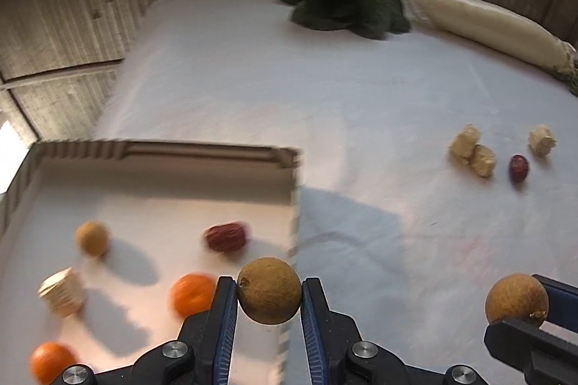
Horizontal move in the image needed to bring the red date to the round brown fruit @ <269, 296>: left.
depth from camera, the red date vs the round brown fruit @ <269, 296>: farther
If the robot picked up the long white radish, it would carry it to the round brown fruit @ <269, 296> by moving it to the left in the frame.
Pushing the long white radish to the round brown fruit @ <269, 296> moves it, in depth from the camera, closer
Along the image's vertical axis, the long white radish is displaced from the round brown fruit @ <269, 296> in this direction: up.
